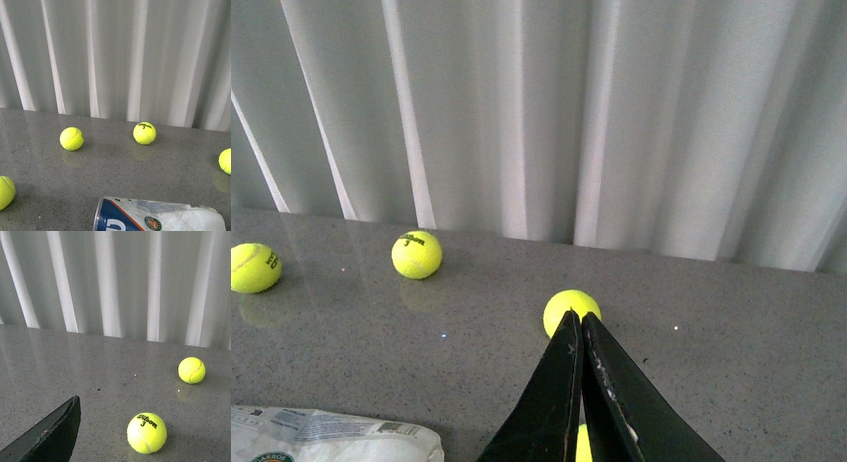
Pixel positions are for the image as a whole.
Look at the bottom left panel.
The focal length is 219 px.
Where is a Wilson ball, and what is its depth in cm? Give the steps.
Position in the image: (147, 433)
Edges: (141, 412), (151, 452)
Span in pixels = sqrt((151 - 141)^2 + (452 - 412)^2) = 41 px
Actual span: about 6.6 cm
Distance from the camera = focal length * actual span / span in pixels = 219 * 6.6 / 41 = 35.3 cm
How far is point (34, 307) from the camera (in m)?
0.784
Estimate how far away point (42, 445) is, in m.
0.070
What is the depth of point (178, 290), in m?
0.658
